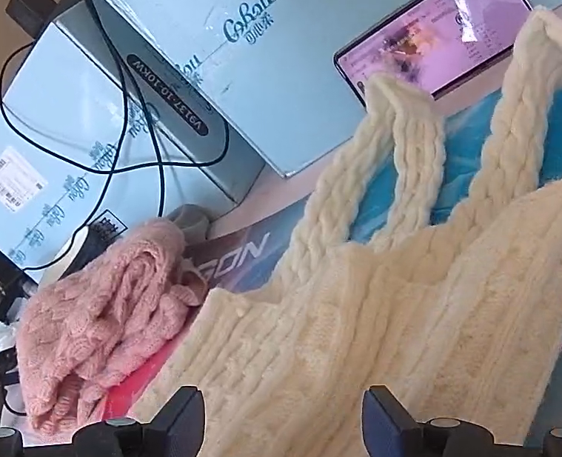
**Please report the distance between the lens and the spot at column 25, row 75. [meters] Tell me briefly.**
0.554 m or so.

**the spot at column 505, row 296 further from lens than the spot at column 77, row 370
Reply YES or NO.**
NO

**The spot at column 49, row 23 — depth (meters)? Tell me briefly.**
It's 0.537 m away.

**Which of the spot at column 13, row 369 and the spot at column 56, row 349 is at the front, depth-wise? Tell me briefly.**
The spot at column 56, row 349 is nearer.

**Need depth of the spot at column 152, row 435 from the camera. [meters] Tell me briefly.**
0.094 m or so.

